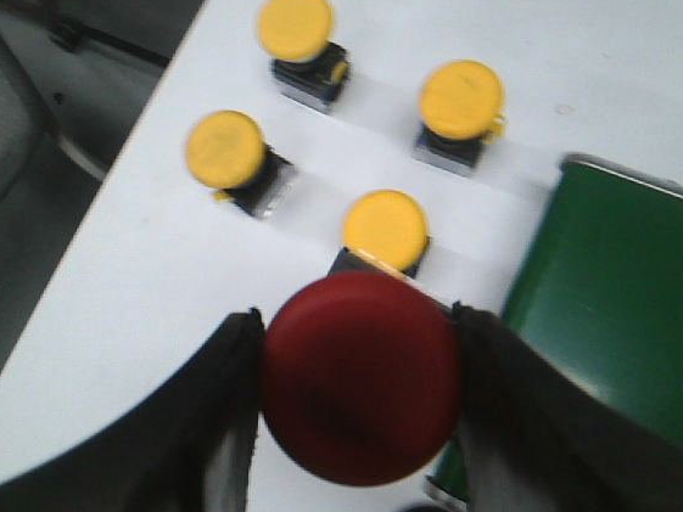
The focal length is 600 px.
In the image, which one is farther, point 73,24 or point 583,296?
point 73,24

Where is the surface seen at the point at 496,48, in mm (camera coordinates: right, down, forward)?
(91, -122, 342)

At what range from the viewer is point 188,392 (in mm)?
89

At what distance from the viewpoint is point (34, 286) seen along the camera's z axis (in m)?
1.17

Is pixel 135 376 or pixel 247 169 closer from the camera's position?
pixel 247 169

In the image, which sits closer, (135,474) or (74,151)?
(135,474)

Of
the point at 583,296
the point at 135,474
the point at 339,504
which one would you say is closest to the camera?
the point at 135,474

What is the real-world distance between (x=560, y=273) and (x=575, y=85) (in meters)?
0.14

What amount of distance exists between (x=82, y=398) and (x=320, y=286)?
27.9cm

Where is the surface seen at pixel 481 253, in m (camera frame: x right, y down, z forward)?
(0.077, -0.001, 0.326)

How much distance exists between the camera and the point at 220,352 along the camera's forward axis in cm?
10.3

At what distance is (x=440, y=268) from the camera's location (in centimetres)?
32.8

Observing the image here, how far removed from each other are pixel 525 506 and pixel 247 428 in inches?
1.97

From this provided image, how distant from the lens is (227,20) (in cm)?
36.9

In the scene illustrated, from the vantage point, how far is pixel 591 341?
9.79 inches

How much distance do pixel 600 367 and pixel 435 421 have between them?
164 millimetres

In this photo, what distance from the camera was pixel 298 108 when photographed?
35.3 centimetres

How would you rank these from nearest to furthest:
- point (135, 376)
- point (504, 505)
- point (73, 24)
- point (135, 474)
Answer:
1. point (135, 474)
2. point (504, 505)
3. point (135, 376)
4. point (73, 24)

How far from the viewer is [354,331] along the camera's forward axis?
110mm

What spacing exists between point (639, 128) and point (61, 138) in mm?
732

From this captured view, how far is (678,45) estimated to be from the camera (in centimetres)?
32.8

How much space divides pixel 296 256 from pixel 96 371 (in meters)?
0.13

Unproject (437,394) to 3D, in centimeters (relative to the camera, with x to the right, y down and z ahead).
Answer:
(1.7, 2.5, 11.0)
